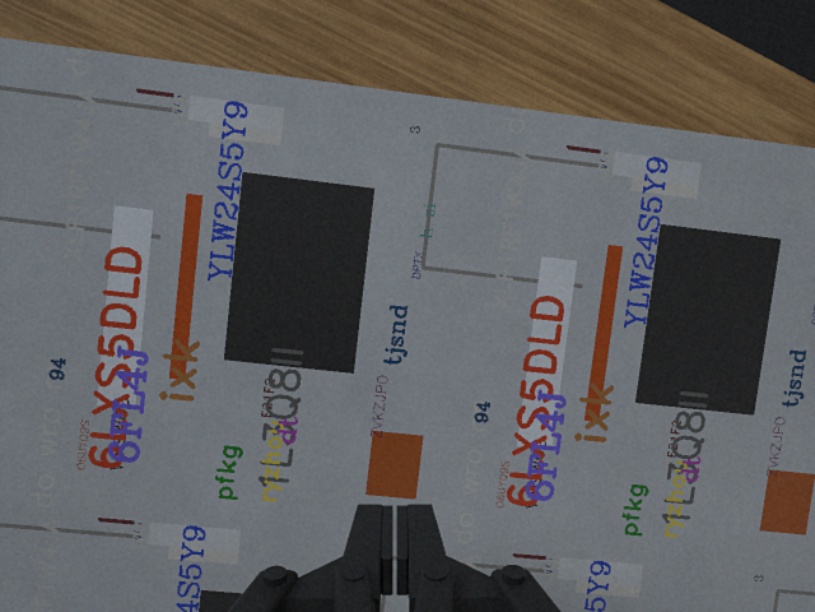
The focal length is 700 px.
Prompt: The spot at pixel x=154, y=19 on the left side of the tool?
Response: yes

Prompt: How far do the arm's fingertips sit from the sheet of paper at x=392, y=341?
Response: Close to 4.9 cm.

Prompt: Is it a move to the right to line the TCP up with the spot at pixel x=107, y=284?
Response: no

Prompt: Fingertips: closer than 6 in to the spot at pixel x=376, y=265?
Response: yes

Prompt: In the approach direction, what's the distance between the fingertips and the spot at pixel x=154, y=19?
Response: The spot at pixel x=154, y=19 is 4.5 cm ahead.

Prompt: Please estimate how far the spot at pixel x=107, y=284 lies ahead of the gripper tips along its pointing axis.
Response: Estimated 3.3 cm.

